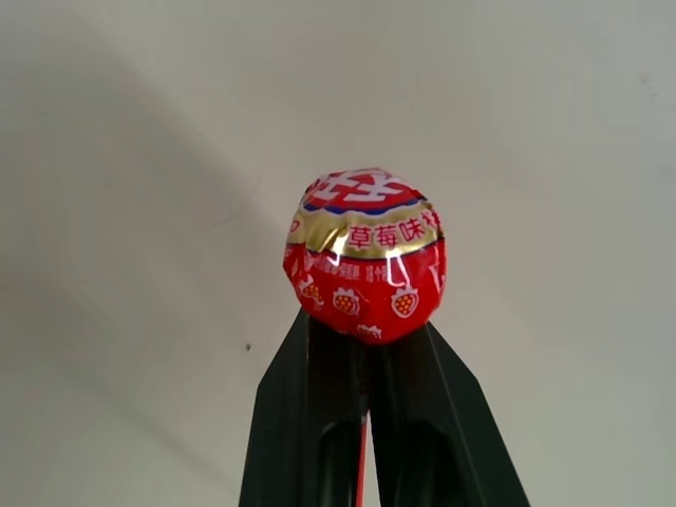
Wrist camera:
Compute the depth of the red lollipop at (364, 255) in camera coordinates. Reply in plain English.
=> 6.5 cm, roughly.
For this image, determine the depth of the spot at pixel (322, 301). Reply in plain English.
=> The spot at pixel (322, 301) sits about 6.8 cm away.
Give me the depth of the spot at pixel (398, 261). Reply in plain English.
=> Roughly 6.5 cm from the viewpoint.
Checking: how far is the spot at pixel (471, 397) from my camera right now? Reply in plain English.
=> I'd say 6.4 cm.
From the camera, how far is the spot at pixel (350, 276)? Reply in plain English.
=> Estimated at 6.5 cm.
Measure how far the red lollipop at (364, 255) and the spot at pixel (322, 301) are from each other. Reply in plain English.
=> Looks like 1.1 cm.
